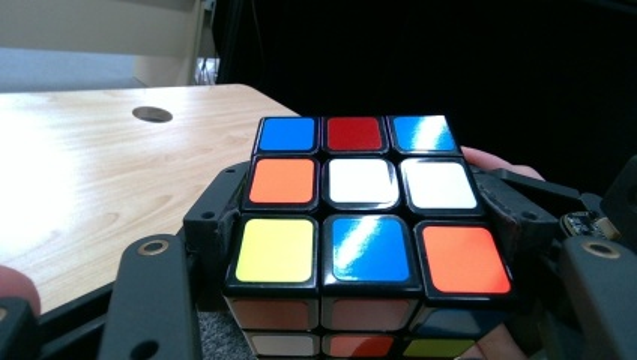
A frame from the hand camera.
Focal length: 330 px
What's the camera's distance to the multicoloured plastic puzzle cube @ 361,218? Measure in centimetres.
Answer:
Somewhere near 8.3 centimetres.
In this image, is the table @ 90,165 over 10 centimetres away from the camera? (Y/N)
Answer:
Y
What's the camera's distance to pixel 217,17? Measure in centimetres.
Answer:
About 150.1 centimetres.
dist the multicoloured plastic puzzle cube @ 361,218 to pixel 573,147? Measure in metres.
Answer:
That's roughly 1.125 metres.
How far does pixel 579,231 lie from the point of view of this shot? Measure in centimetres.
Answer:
About 12.9 centimetres from the camera.
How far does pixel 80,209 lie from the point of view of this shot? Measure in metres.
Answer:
I'd estimate 0.266 metres.
